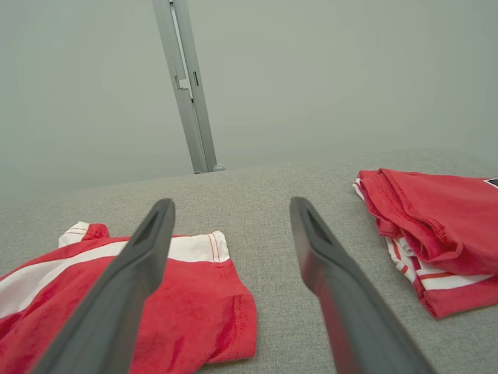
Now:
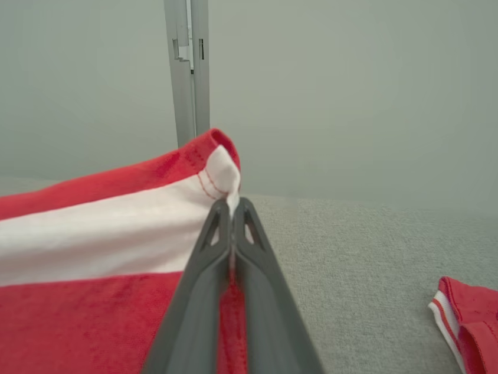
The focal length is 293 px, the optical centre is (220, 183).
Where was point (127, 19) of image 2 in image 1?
[139, 68]
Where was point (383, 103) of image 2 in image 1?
[336, 91]
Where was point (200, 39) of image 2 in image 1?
[194, 72]
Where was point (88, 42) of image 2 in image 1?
[112, 90]
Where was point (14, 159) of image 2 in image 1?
[62, 191]
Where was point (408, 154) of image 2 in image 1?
[365, 125]
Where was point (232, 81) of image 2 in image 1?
[222, 97]
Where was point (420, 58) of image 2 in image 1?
[354, 54]
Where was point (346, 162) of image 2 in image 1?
[320, 141]
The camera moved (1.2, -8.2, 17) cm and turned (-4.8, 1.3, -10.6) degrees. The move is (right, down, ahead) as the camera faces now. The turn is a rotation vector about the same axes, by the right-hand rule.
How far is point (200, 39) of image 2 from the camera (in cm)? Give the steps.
In image 1: (194, 72)
Lens distortion: small
With the camera's turn undone = (194, 72) rotated by (4.8, -1.3, 10.6) degrees = (210, 39)
Parallax in x = 210 - 200 = 10 px
Pixels from centre = 210 - 220 = -10 px
Depth = (focal length * move right - pixels from centre * move ahead) / parallax = (293 * 1.2 - (-10) * 17) / 10 = (351.6 - (-170)) / 10 = 521.6 / 10 = 52.2 cm
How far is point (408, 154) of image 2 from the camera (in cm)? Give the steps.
In image 1: (365, 125)
Lens distortion: small
With the camera's turn undone = (365, 125) rotated by (4.8, -1.3, 10.6) degrees = (370, 127)
Parallax in x = 370 - 408 = -38 px
Pixels from centre = 370 - 220 = 150 px
Depth = (focal length * move right - pixels from centre * move ahead) / parallax = (293 * 1.2 - 150 * 17) / (-38) = (351.6 - 2550) / (-38) = -2198.4 / (-38) = 57.9 cm
